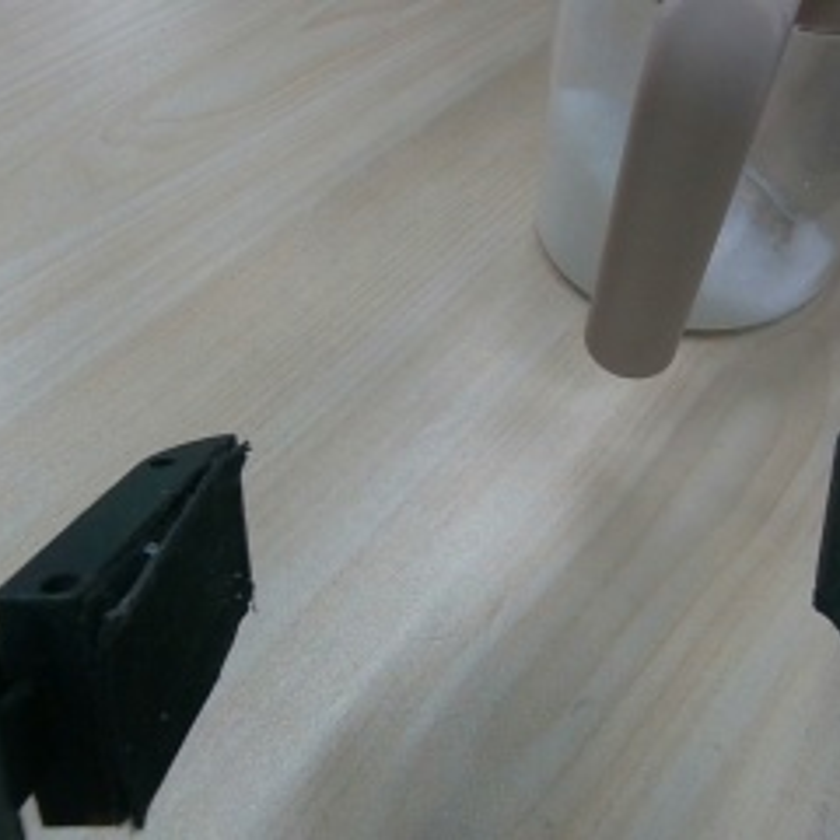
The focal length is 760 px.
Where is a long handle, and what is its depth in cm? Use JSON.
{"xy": [715, 47], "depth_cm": 10.4}
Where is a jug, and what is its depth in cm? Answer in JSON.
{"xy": [736, 106], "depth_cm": 10.8}
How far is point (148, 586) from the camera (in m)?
0.07
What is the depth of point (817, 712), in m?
0.14
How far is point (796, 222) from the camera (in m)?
0.16
